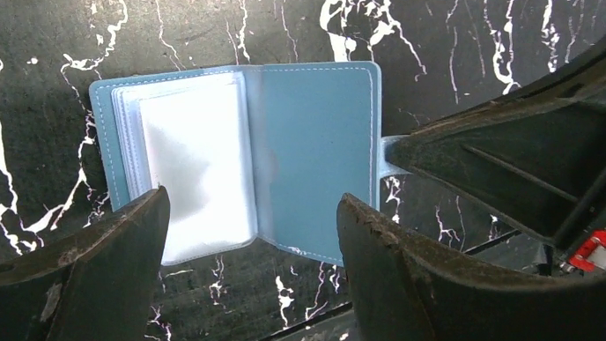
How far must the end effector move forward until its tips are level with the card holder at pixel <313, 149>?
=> 0.037 m
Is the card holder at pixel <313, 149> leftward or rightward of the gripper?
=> right
